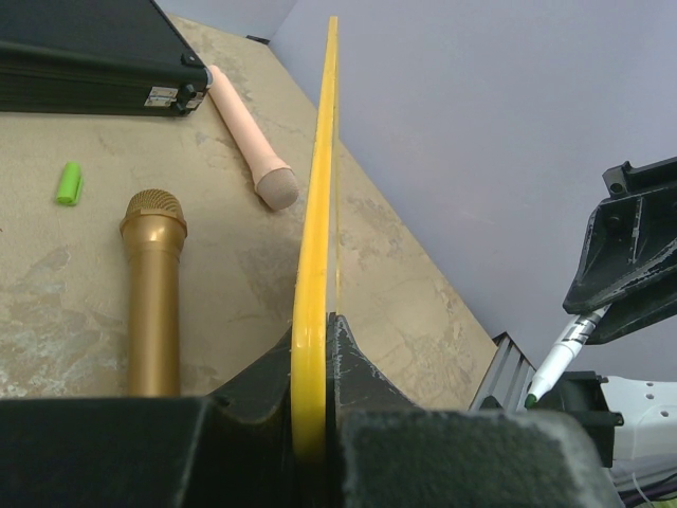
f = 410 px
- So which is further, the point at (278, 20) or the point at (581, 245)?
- The point at (278, 20)
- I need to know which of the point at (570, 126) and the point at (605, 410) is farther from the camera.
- The point at (570, 126)
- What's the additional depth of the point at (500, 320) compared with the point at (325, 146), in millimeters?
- 577 millimeters
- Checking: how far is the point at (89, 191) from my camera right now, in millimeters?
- 338 millimeters
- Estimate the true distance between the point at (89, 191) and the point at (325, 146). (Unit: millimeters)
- 283 millimeters
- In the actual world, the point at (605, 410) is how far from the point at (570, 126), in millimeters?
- 421 millimeters
